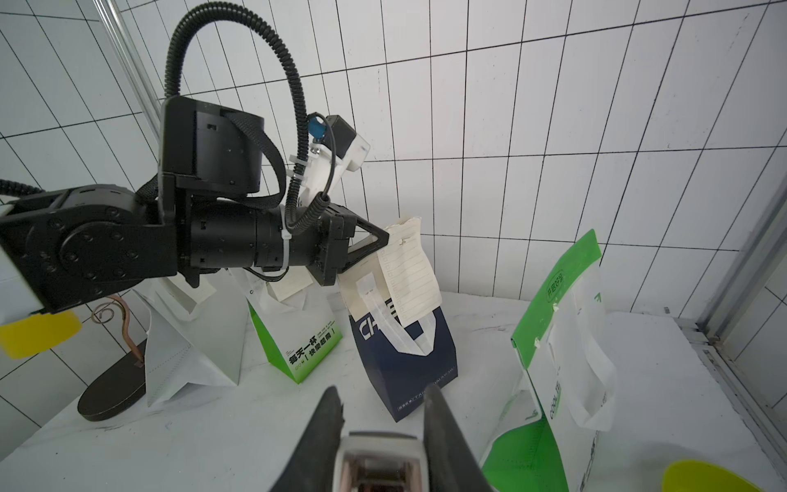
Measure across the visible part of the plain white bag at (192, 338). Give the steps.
Real span ≈ 18.1 cm
Opposite edges: (146, 343), (244, 334)
Apparent span = √((244 - 146)² + (343 - 334)²) = 98 px
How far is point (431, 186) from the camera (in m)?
0.565
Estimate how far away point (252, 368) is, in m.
0.549
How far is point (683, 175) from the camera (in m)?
0.426
